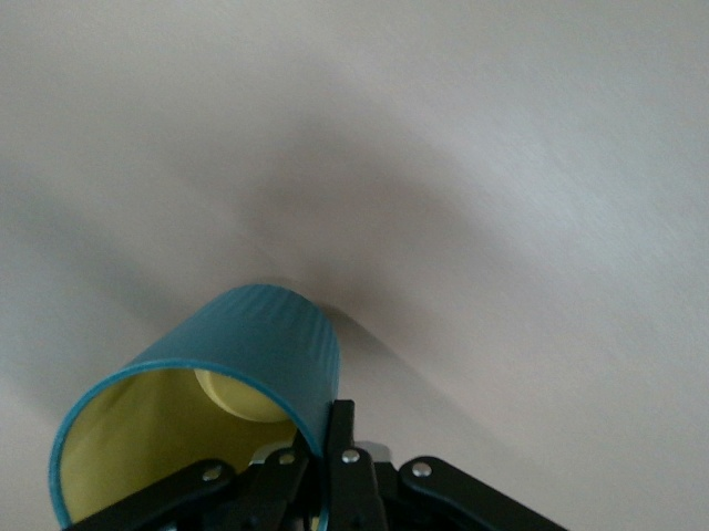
Q1. Are the camera and the surface at <302, 435> more than 8 in apart? True or false?
A1. False

Q2. Determine whether the surface at <363, 163> is located at a distance greater than 5 in from the camera. True or false?
A2. True

Q3. Report the point-to-point distance between the surface at <302, 435> and the surface at <638, 406>. In inches, please. Answer in a sentence.
A3. The real-world distance between the surface at <302, 435> and the surface at <638, 406> is approximately 6.7 in.

Q4. Range to the surface at <638, 406>? In inches, please. Answer in a sentence.
A4. From the viewpoint of this photo, the surface at <638, 406> is 8.1 in away.

Q5. Is it the case that the surface at <126, 269> lies farther from the camera than the surface at <675, 76>? True or false?
A5. True

Q6. Between the surface at <363, 163> and the surface at <634, 34>, how far is it? In inches, please. Answer in a sentence.
A6. The actual distance between the surface at <634, 34> and the surface at <363, 163> is close to 4.9 in.

Q7. From this vantage point, how far off is the surface at <456, 216>? In inches, please. Tell me briefly.
A7. The scene depth at the surface at <456, 216> is 8.0 in.

